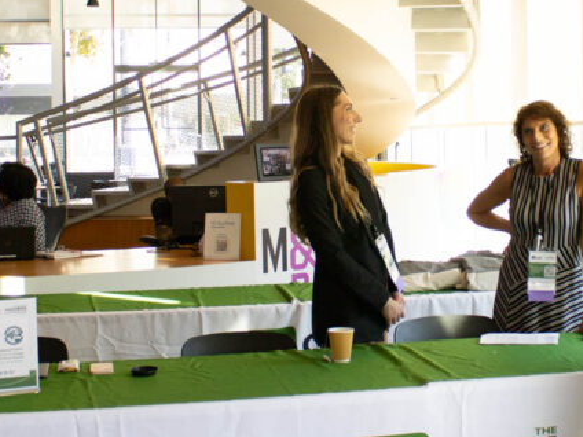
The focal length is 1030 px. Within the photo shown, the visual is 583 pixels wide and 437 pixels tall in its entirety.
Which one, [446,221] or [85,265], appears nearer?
[85,265]

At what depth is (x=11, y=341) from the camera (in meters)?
2.77

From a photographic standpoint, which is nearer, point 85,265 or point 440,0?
point 85,265

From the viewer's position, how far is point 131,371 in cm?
302

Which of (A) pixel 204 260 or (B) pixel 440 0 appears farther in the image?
(B) pixel 440 0

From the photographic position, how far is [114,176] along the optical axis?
15483 millimetres

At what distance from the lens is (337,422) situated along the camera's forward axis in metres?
2.68

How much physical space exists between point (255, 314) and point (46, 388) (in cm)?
154

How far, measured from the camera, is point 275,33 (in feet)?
36.2

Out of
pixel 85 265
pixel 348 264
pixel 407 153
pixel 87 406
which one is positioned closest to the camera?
pixel 87 406

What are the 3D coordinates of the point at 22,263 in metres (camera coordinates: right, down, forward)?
(-1.43, 0.23, 5.70)

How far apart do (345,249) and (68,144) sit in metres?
15.3

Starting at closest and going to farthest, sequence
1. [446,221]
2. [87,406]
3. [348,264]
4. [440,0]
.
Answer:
[87,406] → [348,264] → [440,0] → [446,221]

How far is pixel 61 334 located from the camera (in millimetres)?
4242

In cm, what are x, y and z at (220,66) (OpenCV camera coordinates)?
(-91, -198, 1338)

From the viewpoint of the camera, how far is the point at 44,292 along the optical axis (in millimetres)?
5579

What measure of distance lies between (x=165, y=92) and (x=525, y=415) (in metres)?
9.15

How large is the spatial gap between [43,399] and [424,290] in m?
2.28

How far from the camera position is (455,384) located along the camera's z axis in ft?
8.98

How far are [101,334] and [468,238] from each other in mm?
5762

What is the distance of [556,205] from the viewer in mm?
3304

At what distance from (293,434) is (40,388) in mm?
697

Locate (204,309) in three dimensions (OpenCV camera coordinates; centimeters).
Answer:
(-35, 37, 428)
